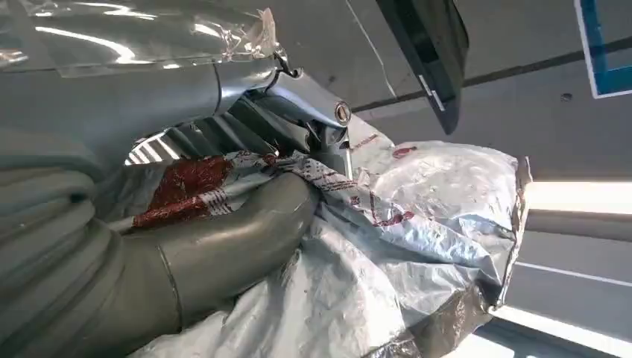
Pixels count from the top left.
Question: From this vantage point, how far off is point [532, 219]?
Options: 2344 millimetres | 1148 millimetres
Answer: 2344 millimetres

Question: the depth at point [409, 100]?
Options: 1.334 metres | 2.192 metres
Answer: 2.192 metres

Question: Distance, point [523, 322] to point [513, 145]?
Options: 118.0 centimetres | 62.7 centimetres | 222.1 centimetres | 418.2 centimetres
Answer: 118.0 centimetres

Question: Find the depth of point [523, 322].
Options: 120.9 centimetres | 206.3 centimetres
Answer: 206.3 centimetres

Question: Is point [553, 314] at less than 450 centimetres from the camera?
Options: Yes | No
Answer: Yes

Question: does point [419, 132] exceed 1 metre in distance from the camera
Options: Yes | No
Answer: Yes

